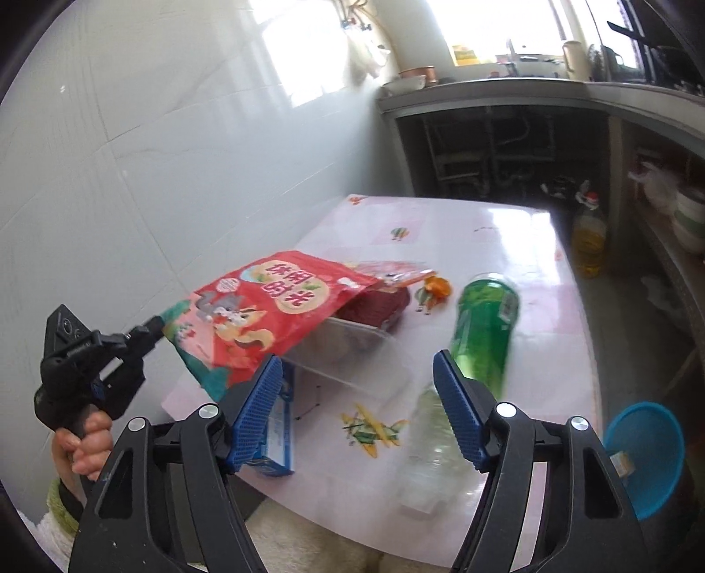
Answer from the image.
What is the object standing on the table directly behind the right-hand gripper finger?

A green bottle

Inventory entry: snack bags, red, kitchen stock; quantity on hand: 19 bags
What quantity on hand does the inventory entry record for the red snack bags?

19 bags

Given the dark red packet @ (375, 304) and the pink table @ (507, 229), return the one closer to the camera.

In the depth comparison of the dark red packet @ (375, 304) and the pink table @ (507, 229), the closer one is the dark red packet.

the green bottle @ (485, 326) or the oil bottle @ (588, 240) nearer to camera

Looking at the green bottle @ (485, 326) and the oil bottle @ (588, 240), the camera sits closer to the green bottle.

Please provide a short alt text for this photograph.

A gripper device holds up a red snack bag over a patterned table in a kitchen.

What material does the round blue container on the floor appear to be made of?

Plastic

